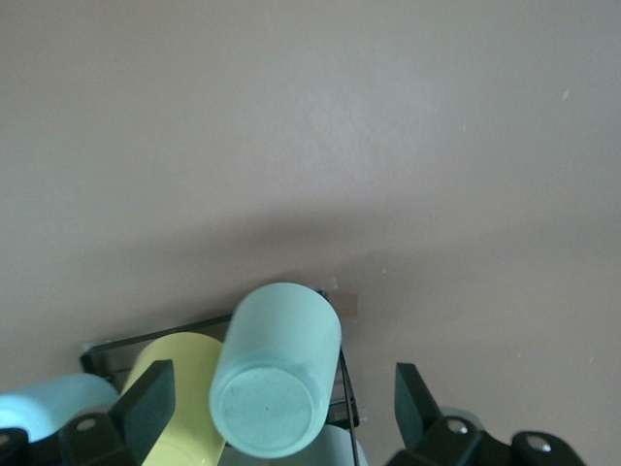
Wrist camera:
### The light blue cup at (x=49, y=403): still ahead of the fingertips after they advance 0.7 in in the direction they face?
Yes

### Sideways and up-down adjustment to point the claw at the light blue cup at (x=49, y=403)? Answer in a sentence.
You'd go 5.4 in to the left and 1.6 in down.

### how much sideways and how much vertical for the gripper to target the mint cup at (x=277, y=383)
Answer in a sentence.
0.3 in to the left and 0.6 in down should do it.

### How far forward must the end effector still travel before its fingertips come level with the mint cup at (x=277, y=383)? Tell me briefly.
About 0.6 in.

